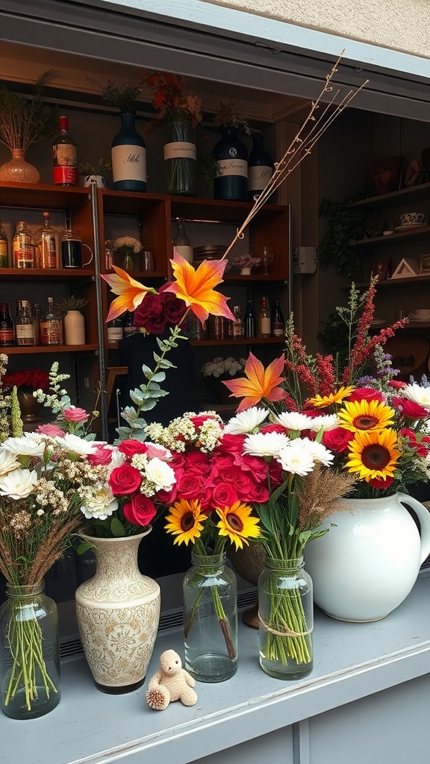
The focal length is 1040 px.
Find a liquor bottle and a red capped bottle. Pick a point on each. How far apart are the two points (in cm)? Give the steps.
Liquor bottle: pixel (128, 157), depth ~ 429.8 cm
Red capped bottle: pixel (64, 157), depth ~ 414.8 cm
Difference across the image ~ 24.7 cm
Depth difference = 429.8 - 414.8 = 15.0 cm
Distance = sqrt(difference across the image**2 + depth difference**2) = sqrt(24.7**2 + 15.0**2) = 28.9 cm
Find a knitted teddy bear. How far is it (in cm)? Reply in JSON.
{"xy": [171, 683], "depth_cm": 150.8}
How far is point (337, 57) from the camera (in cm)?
195.7
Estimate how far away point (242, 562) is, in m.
1.78
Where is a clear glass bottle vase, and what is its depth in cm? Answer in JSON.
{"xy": [210, 619], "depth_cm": 156.8}
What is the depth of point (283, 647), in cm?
157.4
